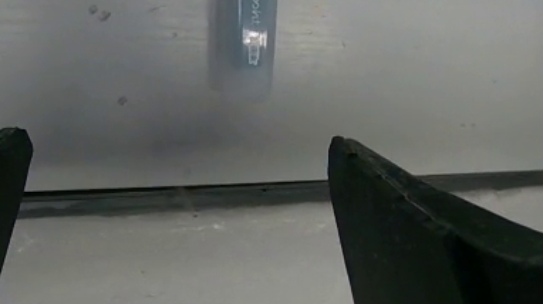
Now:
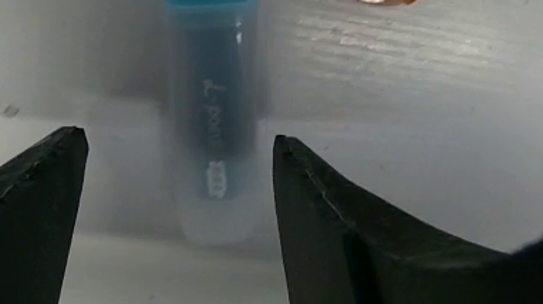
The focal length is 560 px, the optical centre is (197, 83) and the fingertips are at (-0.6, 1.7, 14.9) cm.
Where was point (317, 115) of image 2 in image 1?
[308, 5]
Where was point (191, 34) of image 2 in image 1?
out of view
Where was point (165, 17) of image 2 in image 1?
out of view
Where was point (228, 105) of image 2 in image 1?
out of view
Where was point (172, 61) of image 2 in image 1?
out of view
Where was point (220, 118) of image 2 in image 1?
[259, 4]
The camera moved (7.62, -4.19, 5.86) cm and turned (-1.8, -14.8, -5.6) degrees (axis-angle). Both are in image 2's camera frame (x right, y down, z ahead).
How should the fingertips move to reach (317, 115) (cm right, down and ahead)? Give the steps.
Match in image 1: (308, 5)
Lens distortion: small
Without the rotation = (308, 5) rotated by (1.8, 14.8, 5.6) degrees = (480, -1)
Shift in x = 480 − 317 = 163 px
Pixels from centre = 480 − 197 = 283 px
Depth = (focal length × move right − pixels from centre × move ahead) ÷ shift = (560 × 7.62 − 283 × 5.86) ÷ 163 = (4267.2 − 1658.38) ÷ 163 = 2608.82 ÷ 163 = 16.0 cm
Right of the camera = (x − centre x) × depth ÷ focal length = (317 − 197) × 16.0 ÷ 560 = 3.4 cm
Down from the camera = (y − centre y) × depth ÷ focal length = (115 − 83) × 16.0 ÷ 560 = 0.9 cm
From the fingertips = (right, down, depth) − fingertips = (3.4, 0.9, 16.0) − (-0.6, 1.7, 14.9) = (4.0, -0.8, 1.1) cm
Between the fingers? maybe
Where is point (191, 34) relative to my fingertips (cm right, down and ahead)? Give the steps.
Match in image 1: out of view, so can't triangulate
Estimated depth ≈ 13.5 cm
Right of the camera = (x − centre x) × depth ÷ focal length = (191 − 197) × 13.5 ÷ 560 = -0.1 cm
Down from the camera = (y − centre y) × depth ÷ focal length = (34 − 83) × 13.5 ÷ 560 = -1.2 cm
From the fingertips = (right, down, depth) − fingertips = (-0.1, -1.2, 13.5) − (-0.6, 1.7, 14.9) = (0.5, -2.9, -1.4) cm
Between the fingers? no
